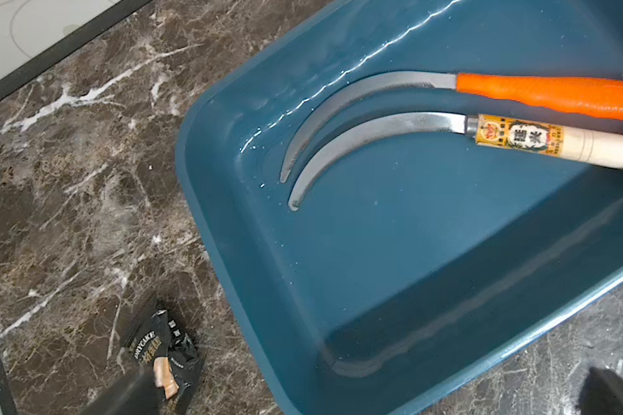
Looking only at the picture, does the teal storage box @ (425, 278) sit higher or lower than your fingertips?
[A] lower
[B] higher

[B]

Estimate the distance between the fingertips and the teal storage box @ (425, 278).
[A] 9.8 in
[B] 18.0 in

[A]

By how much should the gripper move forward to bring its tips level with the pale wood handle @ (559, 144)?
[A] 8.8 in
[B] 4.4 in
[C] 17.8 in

[A]

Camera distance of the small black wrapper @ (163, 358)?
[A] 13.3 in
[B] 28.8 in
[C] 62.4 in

[A]

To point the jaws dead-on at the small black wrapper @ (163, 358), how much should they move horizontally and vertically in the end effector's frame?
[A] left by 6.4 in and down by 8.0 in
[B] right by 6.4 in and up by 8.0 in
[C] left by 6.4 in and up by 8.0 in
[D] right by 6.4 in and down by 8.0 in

[A]

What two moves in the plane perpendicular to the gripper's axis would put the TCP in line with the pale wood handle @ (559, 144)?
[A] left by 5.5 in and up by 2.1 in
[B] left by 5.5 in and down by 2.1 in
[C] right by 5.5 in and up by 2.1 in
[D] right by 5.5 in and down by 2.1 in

[D]

